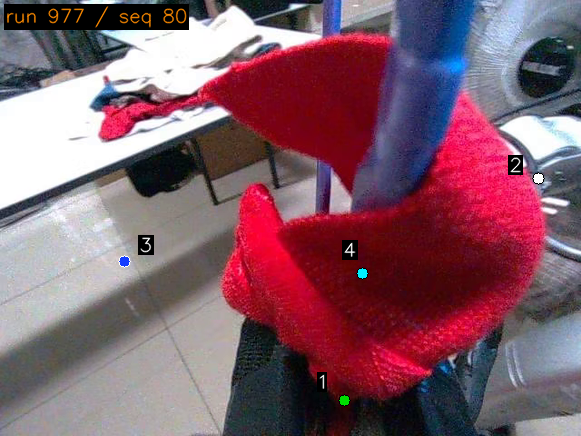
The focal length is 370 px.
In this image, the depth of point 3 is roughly 1.377 meters.
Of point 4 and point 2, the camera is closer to point 4.
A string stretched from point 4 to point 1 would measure 0.024 meters.
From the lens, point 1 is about 0.062 meters away.
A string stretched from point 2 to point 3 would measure 1.388 meters.
